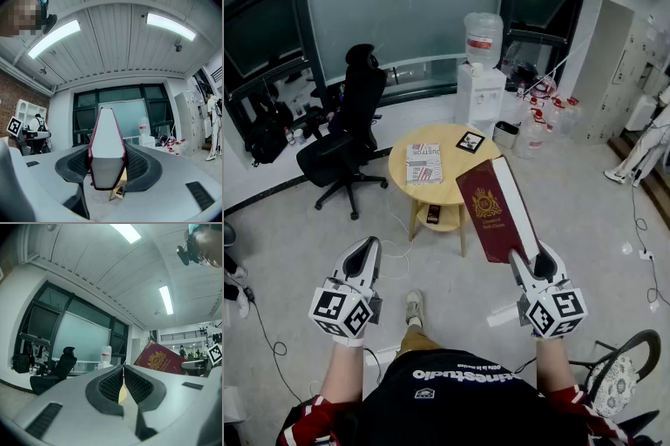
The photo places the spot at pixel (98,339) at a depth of 2.1 m.
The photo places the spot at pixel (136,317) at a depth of 2.8 m.
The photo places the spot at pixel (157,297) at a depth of 1.5 m.
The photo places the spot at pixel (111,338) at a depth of 2.3 m.
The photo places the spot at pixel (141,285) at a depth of 1.3 m.
